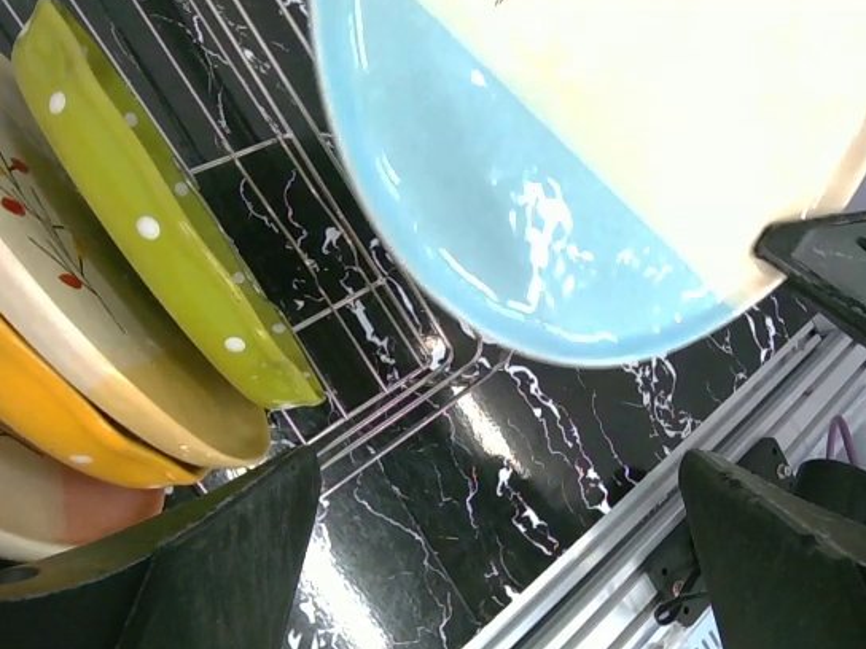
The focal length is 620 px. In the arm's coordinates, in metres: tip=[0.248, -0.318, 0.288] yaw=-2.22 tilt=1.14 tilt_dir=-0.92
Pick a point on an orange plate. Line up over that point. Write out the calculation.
Orange plate: at (64, 430)
Spot straight below the gripper: (281, 485)
Error right in the picture: about -0.098 m
Error up in the picture: about 0.011 m
Picture right, in the arm's axes = (cos(yaw), sin(yaw)) = (cos(-2.22), sin(-2.22)) = (-0.605, -0.797)
Picture up, in the arm's axes = (-sin(yaw), cos(yaw)) = (0.797, -0.605)
Move = error right * picture right + error up * picture up = -0.098 * (-0.605, -0.797) + 0.011 * (0.797, -0.605) = (0.068, 0.071) m
Goal = tip + move = (0.248, -0.318) + (0.068, 0.071) = (0.316, -0.247) m
Length of the move = sqrt(0.068^2 + 0.071^2) = 0.098 m
Lined up before the move (within 0.02 m)? 0.098 >= 0.02, so no
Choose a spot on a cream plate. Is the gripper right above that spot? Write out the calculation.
Cream plate: at (46, 295)
Spot straight below the gripper: (281, 485)
Error right in the picture: about -0.104 m
Error up in the picture: about 0.045 m
Picture right, in the arm's axes = (cos(yaw), sin(yaw)) = (cos(-2.22), sin(-2.22)) = (-0.605, -0.797)
Picture up, in the arm's axes = (-sin(yaw), cos(yaw)) = (0.797, -0.605)
Move = error right * picture right + error up * picture up = -0.104 * (-0.605, -0.797) + 0.045 * (0.797, -0.605) = (0.099, 0.056) m
Goal = tip + move = (0.248, -0.318) + (0.099, 0.056) = (0.347, -0.262) m
Length of the move = sqrt(0.099^2 + 0.056^2) = 0.114 m
Lined up (within 0.02 m)? 0.114 >= 0.02, so no
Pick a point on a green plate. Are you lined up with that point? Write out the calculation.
Green plate: at (158, 215)
Spot straight below the gripper: (281, 485)
Error right in the picture: about -0.080 m
Error up in the picture: about 0.080 m
Picture right, in the arm's axes = (cos(yaw), sin(yaw)) = (cos(-2.22), sin(-2.22)) = (-0.605, -0.797)
Picture up, in the arm's axes = (-sin(yaw), cos(yaw)) = (0.797, -0.605)
Move = error right * picture right + error up * picture up = -0.080 * (-0.605, -0.797) + 0.080 * (0.797, -0.605) = (0.112, 0.015) m
Goal = tip + move = (0.248, -0.318) + (0.112, 0.015) = (0.360, -0.303) m
Length of the move = sqrt(0.112^2 + 0.015^2) = 0.113 m
Lined up (within 0.02 m)? 0.113 >= 0.02, so no
